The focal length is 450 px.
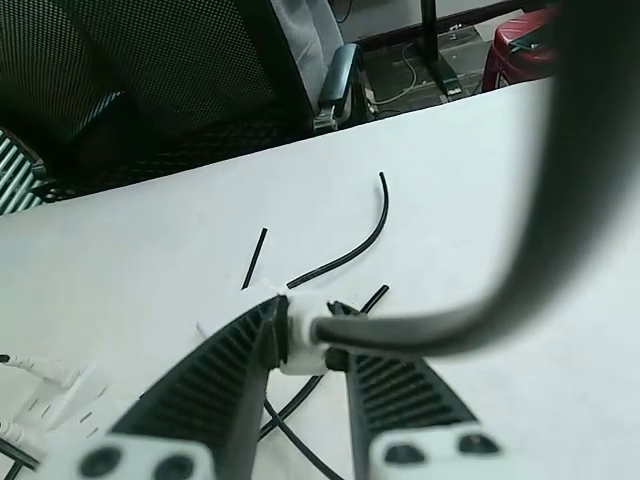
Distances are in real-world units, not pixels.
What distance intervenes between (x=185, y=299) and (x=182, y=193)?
0.116 metres

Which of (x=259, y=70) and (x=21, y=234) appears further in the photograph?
(x=259, y=70)

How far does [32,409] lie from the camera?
0.811 ft

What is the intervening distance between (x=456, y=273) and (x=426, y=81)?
1.344m

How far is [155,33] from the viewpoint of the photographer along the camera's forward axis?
0.517 metres

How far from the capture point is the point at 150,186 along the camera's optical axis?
397 millimetres

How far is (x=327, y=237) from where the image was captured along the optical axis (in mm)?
309

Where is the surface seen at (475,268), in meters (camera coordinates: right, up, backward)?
(0.087, -0.017, -0.267)

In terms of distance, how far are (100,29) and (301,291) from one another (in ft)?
1.404

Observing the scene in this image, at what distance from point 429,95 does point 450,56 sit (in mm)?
229

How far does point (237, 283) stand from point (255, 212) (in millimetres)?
66

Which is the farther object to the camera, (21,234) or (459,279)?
(21,234)

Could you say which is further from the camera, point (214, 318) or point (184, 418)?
point (214, 318)

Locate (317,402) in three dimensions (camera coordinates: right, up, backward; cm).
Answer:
(-0.6, -8.4, -23.3)

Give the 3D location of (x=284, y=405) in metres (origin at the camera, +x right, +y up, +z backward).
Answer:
(-0.023, -0.086, -0.236)

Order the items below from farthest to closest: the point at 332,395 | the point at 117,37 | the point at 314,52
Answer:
the point at 314,52 → the point at 117,37 → the point at 332,395

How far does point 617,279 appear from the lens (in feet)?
0.799

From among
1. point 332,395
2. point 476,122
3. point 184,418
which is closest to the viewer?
point 184,418

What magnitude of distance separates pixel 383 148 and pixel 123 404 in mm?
252

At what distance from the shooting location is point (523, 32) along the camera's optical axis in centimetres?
96.1

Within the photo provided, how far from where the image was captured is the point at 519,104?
359mm

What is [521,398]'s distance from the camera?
214mm

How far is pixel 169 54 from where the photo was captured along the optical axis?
537 millimetres
